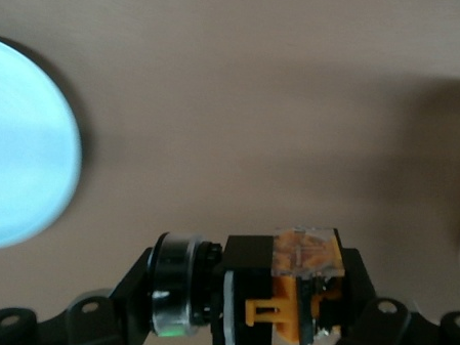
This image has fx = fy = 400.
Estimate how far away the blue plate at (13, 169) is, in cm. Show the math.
Actual span: about 17.0 cm
Endpoints: (13, 48), (13, 244)
Span in the image = 244 - 48 = 196 px
Depth = focal length * actual span / span in the image = 400 * 17.0 / 196 = 34.7 cm
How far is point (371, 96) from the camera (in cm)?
36.5
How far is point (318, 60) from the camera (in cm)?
35.4
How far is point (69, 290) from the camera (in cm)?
37.7
